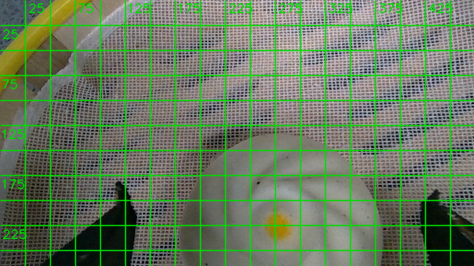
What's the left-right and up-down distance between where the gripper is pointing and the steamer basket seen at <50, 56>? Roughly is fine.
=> left 3 inches, up 1 inch
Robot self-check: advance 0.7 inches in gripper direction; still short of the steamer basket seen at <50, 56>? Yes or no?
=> yes
